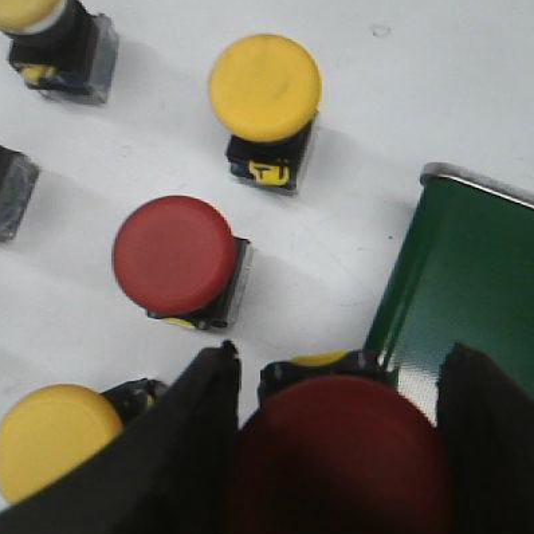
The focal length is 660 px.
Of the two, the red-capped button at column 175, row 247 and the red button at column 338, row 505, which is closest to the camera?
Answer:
red button
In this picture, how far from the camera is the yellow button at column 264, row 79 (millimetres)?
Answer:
221
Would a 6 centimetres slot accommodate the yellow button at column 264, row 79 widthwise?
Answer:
Yes.
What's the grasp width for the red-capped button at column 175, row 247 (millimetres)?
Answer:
37
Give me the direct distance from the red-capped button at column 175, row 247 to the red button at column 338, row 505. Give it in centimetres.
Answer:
12.4
